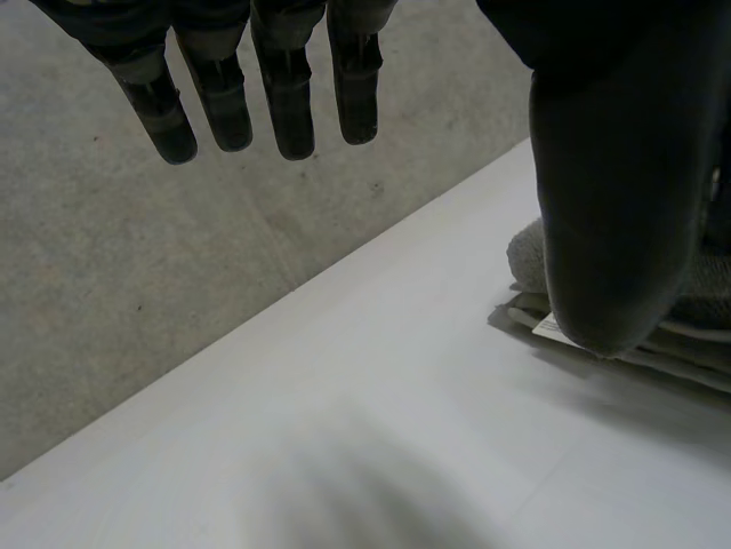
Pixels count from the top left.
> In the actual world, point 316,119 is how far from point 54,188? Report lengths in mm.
381mm
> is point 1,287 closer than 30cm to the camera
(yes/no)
no
